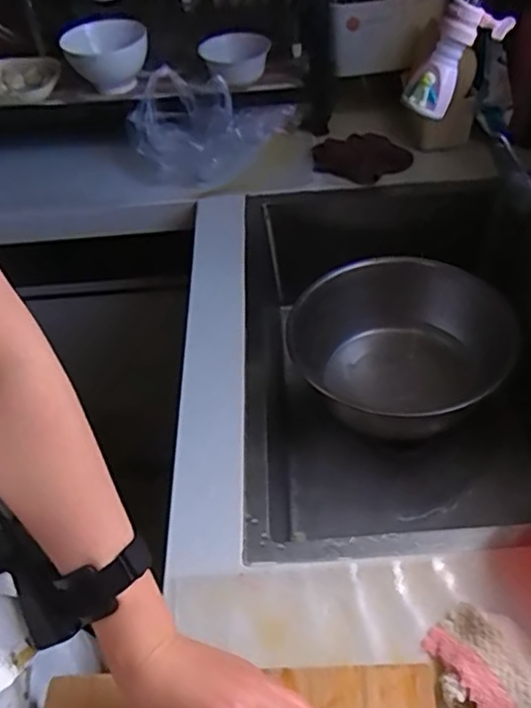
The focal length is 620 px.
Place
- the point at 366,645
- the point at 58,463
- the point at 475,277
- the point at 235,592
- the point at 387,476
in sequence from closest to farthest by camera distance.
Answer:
the point at 58,463 → the point at 366,645 → the point at 235,592 → the point at 387,476 → the point at 475,277

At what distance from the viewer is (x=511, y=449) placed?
0.817 meters

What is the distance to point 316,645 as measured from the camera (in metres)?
0.473

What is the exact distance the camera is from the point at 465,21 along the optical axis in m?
0.632

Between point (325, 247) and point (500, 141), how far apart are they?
0.307 metres

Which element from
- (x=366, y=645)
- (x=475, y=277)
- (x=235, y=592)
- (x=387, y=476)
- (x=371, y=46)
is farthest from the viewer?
(x=371, y=46)

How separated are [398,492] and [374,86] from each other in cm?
68.0

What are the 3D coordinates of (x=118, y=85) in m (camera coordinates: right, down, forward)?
(-0.220, -0.400, 1.034)

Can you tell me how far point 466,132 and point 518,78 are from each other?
9.9 cm

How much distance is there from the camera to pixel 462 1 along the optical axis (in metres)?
0.629

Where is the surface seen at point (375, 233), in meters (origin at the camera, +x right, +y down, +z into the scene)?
(0.175, -0.183, 1.000)

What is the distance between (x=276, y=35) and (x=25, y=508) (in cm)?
93.6

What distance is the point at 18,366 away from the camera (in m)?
0.358

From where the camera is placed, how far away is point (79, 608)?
389 mm

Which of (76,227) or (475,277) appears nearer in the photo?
(475,277)

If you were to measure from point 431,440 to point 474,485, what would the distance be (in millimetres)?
85

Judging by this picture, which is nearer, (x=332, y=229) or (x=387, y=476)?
(x=387, y=476)

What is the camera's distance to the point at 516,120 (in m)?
0.987

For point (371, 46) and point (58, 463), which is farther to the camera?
point (371, 46)

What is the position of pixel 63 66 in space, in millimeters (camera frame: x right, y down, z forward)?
(-324, -458, 1112)

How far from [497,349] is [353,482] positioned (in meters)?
0.323

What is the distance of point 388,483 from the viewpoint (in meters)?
0.819

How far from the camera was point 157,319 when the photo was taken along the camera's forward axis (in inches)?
41.79
